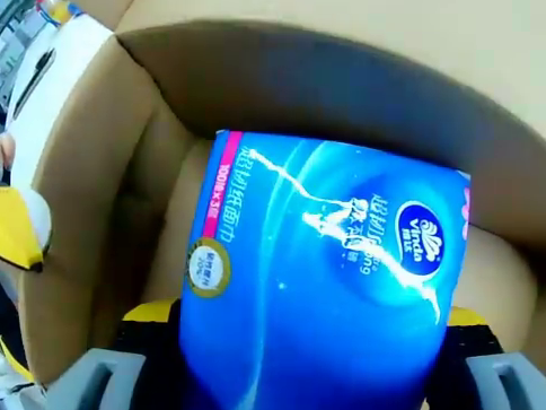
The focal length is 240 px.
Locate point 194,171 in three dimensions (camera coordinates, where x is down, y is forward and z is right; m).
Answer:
(-0.019, 0.133, -0.046)

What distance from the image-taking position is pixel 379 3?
0.039m

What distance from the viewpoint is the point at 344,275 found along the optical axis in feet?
0.199

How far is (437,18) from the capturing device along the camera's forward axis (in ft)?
0.116

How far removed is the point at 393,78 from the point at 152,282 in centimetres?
14.8

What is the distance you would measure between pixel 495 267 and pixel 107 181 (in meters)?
0.216

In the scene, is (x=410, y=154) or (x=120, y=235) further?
(x=120, y=235)

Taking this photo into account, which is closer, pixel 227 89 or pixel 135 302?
pixel 227 89

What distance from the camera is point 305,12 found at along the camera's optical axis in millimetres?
42

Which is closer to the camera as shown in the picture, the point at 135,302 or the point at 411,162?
the point at 411,162

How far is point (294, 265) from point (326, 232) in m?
0.013

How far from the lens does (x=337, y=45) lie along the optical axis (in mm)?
44

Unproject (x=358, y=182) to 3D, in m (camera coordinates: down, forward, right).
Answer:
(-0.007, 0.066, 0.025)

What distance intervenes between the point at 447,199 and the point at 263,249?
2.38 inches

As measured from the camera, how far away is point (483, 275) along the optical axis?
0.324ft

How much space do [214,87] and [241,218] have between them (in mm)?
49

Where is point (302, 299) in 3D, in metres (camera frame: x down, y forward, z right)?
(0.026, 0.061, 0.008)

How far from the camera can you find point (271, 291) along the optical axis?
0.208ft

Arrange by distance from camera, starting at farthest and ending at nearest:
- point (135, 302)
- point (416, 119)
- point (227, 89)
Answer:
point (135, 302) → point (227, 89) → point (416, 119)

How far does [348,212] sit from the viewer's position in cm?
6.4

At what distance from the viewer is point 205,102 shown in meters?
0.090

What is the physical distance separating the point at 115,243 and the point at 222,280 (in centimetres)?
6.7

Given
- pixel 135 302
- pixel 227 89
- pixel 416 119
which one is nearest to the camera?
pixel 416 119
